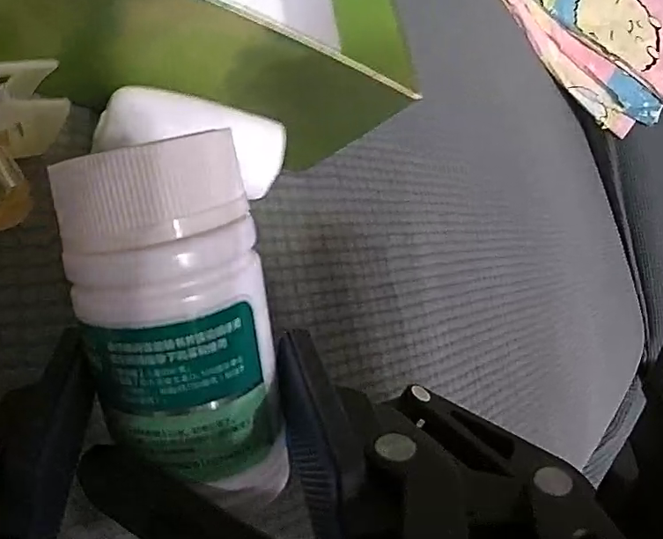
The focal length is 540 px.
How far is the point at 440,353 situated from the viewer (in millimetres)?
281

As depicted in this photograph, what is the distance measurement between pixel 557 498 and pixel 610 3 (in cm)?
90.5

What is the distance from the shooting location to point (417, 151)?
32.8 centimetres

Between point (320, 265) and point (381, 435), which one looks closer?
point (381, 435)

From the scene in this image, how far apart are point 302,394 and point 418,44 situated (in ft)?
1.173

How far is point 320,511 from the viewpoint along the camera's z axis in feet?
0.276

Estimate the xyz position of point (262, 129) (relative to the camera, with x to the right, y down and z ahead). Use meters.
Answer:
(-0.020, -0.042, 0.160)

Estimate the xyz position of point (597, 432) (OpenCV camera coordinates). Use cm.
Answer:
(26.8, 16.1, 47.0)

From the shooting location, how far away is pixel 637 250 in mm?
800

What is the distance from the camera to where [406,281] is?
0.277 metres

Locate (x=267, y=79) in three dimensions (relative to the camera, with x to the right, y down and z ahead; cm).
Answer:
(-2.0, -6.4, 17.6)

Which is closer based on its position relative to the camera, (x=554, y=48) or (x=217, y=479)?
(x=217, y=479)

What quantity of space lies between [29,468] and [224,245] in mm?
50

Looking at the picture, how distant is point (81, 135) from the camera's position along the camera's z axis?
16.9 cm

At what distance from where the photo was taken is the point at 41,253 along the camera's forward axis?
14.9cm

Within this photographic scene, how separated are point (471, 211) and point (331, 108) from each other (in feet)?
0.607

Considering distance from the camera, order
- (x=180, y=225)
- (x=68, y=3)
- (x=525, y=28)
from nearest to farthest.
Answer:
1. (x=180, y=225)
2. (x=68, y=3)
3. (x=525, y=28)

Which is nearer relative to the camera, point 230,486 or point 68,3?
point 230,486

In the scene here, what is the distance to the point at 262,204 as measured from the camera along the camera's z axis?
0.726 ft

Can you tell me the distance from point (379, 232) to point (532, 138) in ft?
1.132

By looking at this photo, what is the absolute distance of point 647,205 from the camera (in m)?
0.782

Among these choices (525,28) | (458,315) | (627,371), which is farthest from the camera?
(525,28)

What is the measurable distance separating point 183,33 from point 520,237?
0.334 meters
